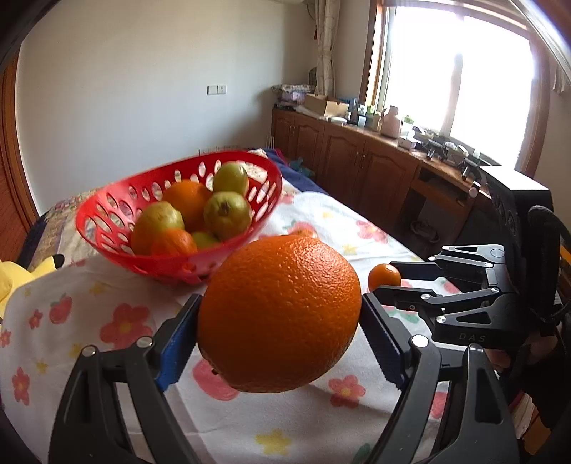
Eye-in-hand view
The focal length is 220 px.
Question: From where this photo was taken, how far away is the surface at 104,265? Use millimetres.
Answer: Depth: 229 millimetres.

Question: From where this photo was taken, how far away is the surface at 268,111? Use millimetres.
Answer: Depth: 1924 millimetres.

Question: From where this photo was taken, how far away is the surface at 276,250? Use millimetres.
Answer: Depth: 93 millimetres.

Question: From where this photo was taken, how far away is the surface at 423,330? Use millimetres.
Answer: Depth: 202 millimetres.

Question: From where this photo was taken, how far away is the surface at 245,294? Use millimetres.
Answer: Depth: 79 millimetres.

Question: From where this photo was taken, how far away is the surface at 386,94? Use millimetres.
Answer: Depth: 1422 millimetres.

